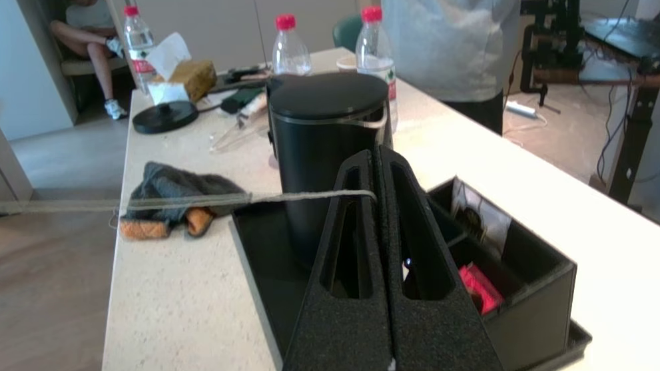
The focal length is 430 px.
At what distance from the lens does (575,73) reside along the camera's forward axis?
1011 millimetres

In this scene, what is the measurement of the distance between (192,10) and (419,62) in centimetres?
139.1

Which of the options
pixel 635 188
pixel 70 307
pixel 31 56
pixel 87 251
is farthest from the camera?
pixel 31 56

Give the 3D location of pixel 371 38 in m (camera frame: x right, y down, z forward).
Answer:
(0.067, -0.239, 0.689)

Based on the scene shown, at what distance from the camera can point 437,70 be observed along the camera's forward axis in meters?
0.91

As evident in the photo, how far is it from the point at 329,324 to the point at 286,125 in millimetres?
336

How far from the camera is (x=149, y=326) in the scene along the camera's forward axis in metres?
0.45

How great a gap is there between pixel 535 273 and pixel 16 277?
7.513 ft

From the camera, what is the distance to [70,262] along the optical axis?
2.00 meters

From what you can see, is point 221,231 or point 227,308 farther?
point 221,231

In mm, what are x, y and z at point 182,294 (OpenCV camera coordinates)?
(-165, 121, 485)

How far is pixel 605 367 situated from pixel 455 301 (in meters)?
0.36

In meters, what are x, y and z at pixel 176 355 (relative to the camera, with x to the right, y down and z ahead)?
(-0.147, 0.162, 0.414)

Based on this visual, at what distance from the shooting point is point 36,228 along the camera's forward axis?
2297 mm

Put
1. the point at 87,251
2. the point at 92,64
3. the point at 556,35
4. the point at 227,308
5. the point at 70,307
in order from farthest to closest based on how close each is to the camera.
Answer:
the point at 92,64, the point at 87,251, the point at 70,307, the point at 556,35, the point at 227,308

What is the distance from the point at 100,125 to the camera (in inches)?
136.20

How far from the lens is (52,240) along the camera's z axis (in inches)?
85.80

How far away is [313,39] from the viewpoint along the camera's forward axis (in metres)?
2.18

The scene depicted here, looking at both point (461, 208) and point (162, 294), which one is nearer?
point (461, 208)

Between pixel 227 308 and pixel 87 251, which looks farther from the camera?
pixel 87 251

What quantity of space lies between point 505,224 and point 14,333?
6.403 feet

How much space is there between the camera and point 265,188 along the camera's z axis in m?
0.65

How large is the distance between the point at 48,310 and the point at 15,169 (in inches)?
45.10
